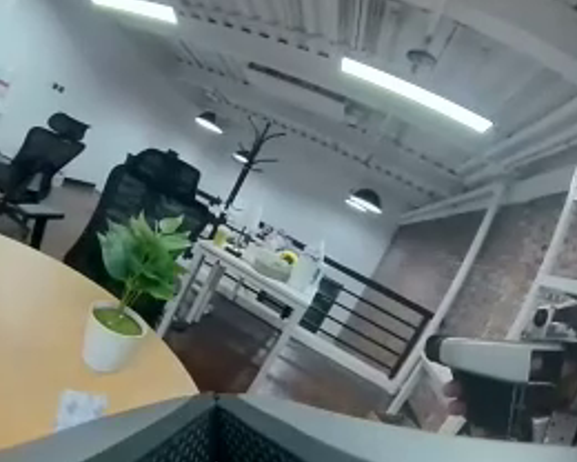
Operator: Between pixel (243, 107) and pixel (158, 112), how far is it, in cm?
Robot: 145.3 cm
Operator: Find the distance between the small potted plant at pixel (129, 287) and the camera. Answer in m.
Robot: Close to 0.524 m.
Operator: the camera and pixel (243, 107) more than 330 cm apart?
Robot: yes
